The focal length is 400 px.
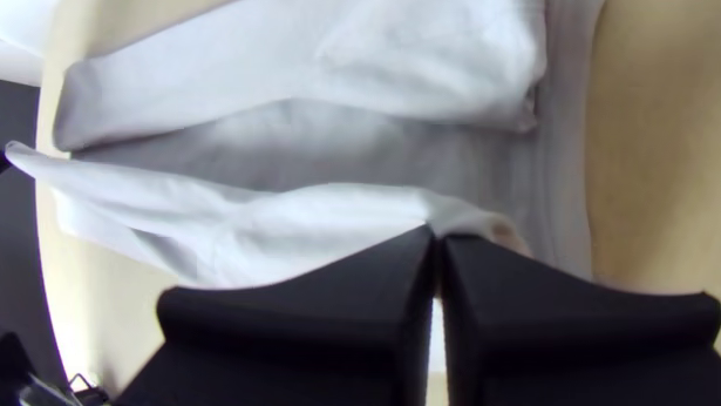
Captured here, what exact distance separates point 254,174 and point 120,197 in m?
0.140

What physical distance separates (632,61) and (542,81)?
0.048 m

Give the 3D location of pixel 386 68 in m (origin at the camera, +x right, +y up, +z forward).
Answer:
(0.012, 0.064, 0.186)

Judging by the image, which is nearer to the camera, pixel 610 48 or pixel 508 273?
pixel 508 273

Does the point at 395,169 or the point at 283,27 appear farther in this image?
the point at 283,27

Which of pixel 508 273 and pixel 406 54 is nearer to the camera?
pixel 508 273

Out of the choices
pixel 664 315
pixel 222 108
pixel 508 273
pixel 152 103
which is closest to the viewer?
pixel 664 315

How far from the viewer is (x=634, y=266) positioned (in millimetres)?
162

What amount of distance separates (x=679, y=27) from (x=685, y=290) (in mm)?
134

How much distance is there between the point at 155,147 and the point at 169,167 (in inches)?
1.22

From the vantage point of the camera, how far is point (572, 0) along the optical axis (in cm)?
16.0

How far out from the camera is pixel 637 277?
16.1cm

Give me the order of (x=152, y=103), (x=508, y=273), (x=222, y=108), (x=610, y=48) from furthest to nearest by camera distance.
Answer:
(x=152, y=103), (x=222, y=108), (x=610, y=48), (x=508, y=273)

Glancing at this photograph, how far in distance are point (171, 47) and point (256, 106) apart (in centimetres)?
13.8

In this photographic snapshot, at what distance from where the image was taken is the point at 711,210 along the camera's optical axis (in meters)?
0.139

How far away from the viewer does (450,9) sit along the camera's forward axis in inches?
6.41

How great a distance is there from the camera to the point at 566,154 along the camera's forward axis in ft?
0.558

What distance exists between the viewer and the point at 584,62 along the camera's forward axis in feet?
0.534

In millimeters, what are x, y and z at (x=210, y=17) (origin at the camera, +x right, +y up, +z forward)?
(-126, 140, 282)

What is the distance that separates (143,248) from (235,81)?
16.2cm

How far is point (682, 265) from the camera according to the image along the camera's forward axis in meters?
0.149

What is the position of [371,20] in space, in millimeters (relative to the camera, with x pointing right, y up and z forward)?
(3, 89, 185)

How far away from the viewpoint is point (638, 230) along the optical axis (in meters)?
0.159
